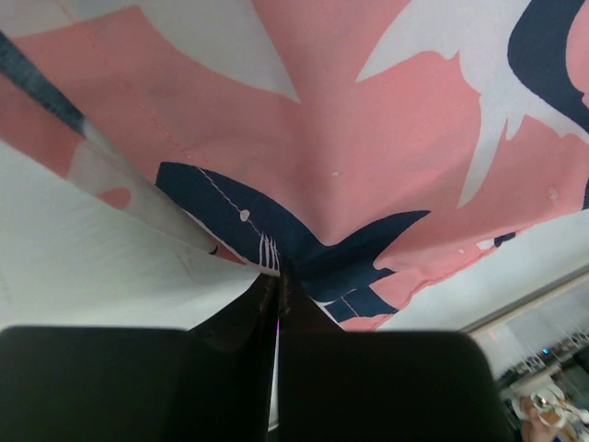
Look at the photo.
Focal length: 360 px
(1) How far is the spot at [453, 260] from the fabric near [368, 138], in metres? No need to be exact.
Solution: ~0.12 m
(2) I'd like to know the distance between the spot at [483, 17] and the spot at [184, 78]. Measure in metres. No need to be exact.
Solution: ~0.08 m
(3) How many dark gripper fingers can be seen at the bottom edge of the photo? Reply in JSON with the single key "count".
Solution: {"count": 2}
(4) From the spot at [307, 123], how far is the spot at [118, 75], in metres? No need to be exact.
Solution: ~0.05 m
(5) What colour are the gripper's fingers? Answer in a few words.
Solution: Black
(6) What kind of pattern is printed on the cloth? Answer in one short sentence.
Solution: It has a bold print of large, irregular leaf-like shapes.
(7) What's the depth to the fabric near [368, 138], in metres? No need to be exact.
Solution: ~0.12 m
